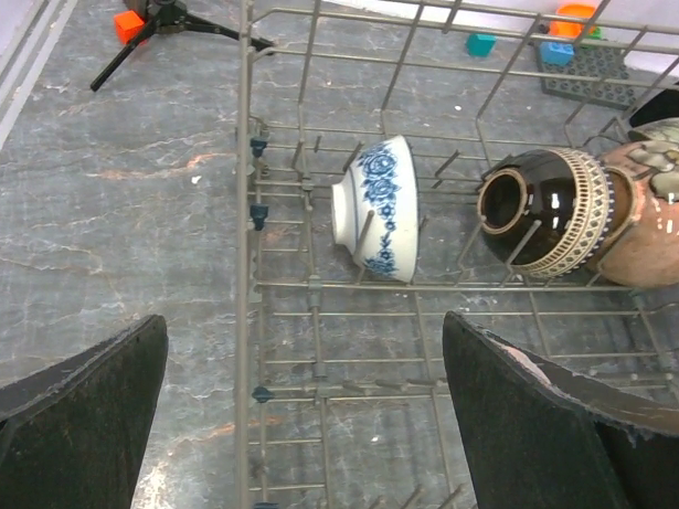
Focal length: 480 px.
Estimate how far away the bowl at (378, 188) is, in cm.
36.8
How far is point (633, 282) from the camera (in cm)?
40.6
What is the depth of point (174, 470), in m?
0.347
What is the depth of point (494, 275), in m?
0.470
